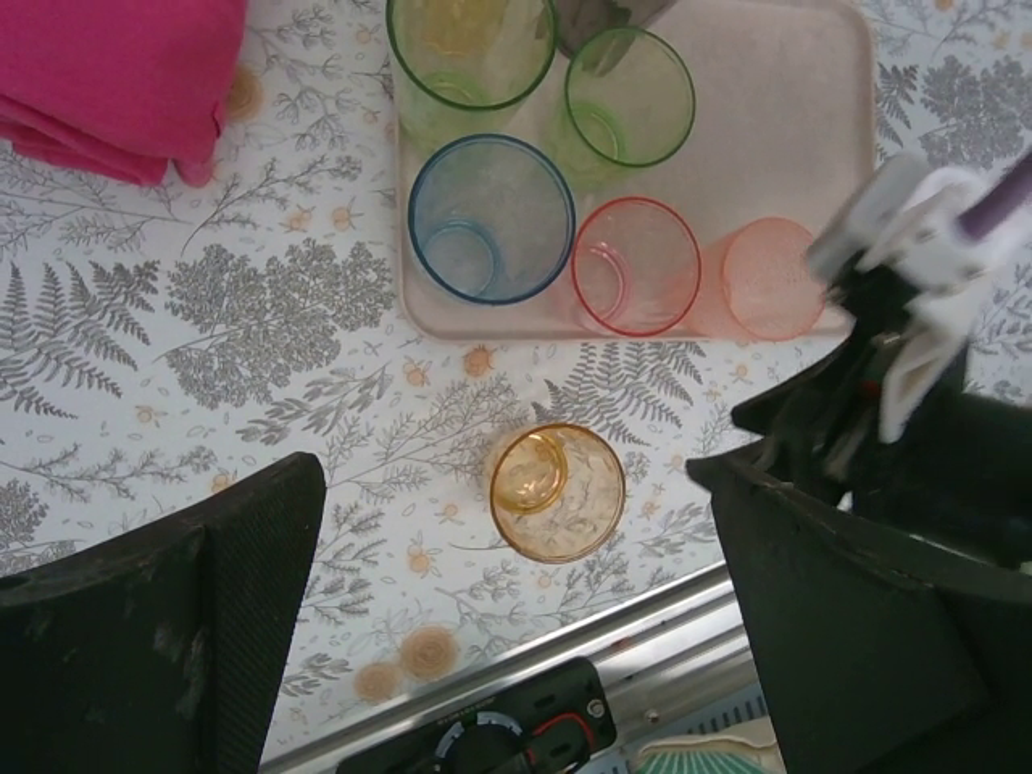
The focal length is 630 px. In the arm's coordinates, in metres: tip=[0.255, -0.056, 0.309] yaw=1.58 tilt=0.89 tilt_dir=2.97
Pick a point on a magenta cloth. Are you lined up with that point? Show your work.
Magenta cloth: at (113, 84)
Spot straight below the gripper: (427, 416)
Error right in the picture ≈ -0.171 m
Error up in the picture ≈ 0.179 m
Picture right, in the arm's axes = (cos(yaw), sin(yaw)) = (cos(1.58), sin(1.58)) = (-0.009, 1.000)
Picture up, in the arm's axes = (-sin(yaw), cos(yaw)) = (-1.000, -0.009)
Move = error right × picture right + error up × picture up = -0.171 × (-0.009, 1.000) + 0.179 × (-1.000, -0.009) = (-0.177, -0.173) m
Target = tip + move = (0.255, -0.056) + (-0.177, -0.173) = (0.078, -0.229) m
Distance to move = √((-0.177)² + (-0.173)²) = 0.248 m
Lined up (within 0.02 m)? 0.248 ≥ 0.02, so no
